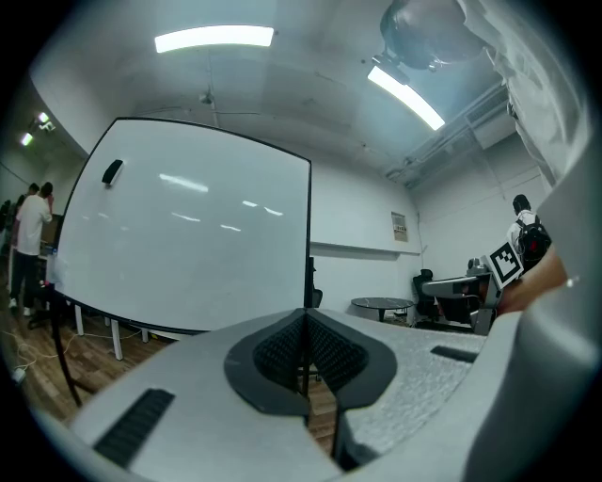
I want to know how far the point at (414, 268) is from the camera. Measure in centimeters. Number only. 245.1
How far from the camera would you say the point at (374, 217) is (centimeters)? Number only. 231.7
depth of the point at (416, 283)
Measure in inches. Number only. 87.3
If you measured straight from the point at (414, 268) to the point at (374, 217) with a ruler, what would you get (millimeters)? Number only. 1421
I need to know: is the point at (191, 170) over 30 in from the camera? no
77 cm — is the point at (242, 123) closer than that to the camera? no
